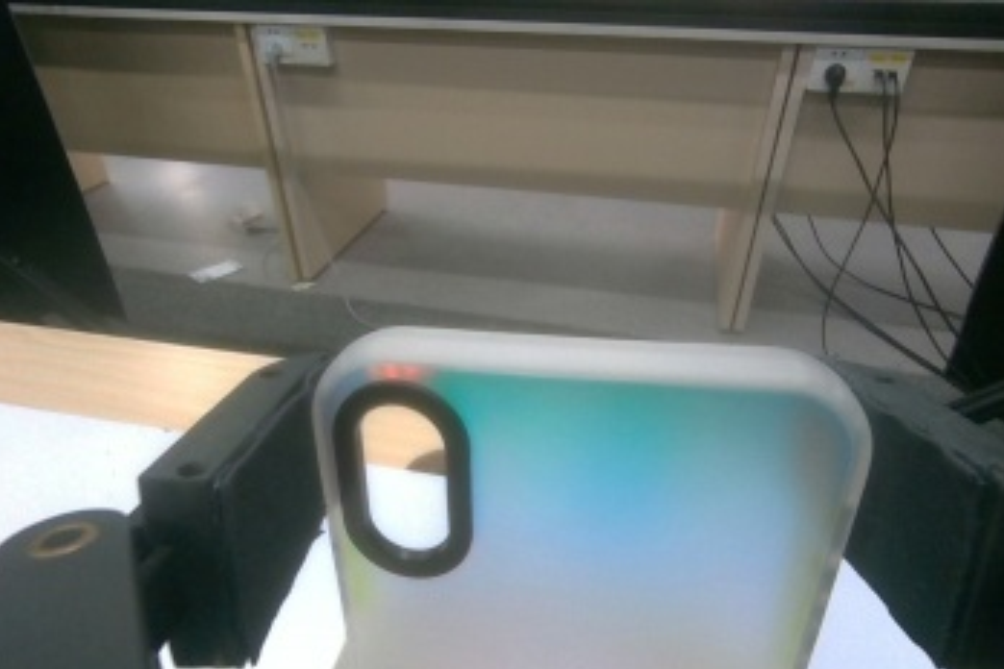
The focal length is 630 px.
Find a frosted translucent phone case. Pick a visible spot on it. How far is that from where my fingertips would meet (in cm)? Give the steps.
Where the fingertips would meet: pixel (557, 395), depth ≈ 11.2 cm
Frosted translucent phone case: pixel (662, 468), depth ≈ 7.8 cm
Forward = object depth - fingertip depth = 7.8 - 11.2 = -3.4 cm
Right of the fingertips ≈ 1.0 cm
Down from the fingertips ≈ 0.7 cm
Straight-line distance = sqrt(forward^2 + right^2 + down^2) = sqrt((-3.4)^2 + 1.0^2 + 0.7^2) = 3.6 cm
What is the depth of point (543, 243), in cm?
205.1
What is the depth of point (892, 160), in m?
1.27
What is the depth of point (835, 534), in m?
0.08
